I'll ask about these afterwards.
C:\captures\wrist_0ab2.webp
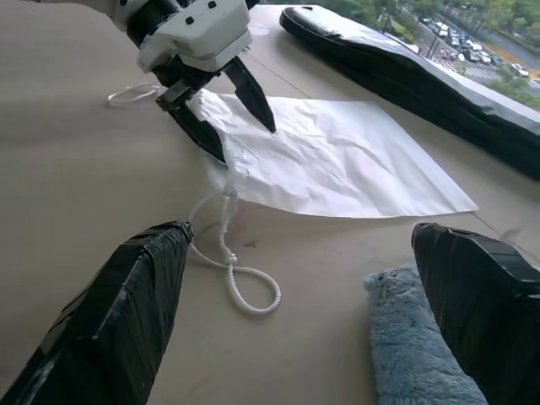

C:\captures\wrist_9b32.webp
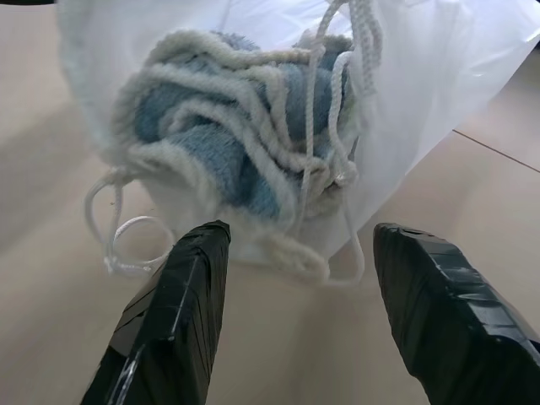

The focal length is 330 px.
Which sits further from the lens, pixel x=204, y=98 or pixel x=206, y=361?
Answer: Pixel x=204, y=98.
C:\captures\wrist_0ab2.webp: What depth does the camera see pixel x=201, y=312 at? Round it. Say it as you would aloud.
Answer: Eighteen centimetres.
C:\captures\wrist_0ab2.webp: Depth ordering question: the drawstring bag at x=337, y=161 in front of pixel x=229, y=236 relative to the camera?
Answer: No.
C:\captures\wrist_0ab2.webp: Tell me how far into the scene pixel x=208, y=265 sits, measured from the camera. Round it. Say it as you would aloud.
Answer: Twenty centimetres.
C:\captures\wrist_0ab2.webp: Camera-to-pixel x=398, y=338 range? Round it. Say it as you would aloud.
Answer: Seventeen centimetres.
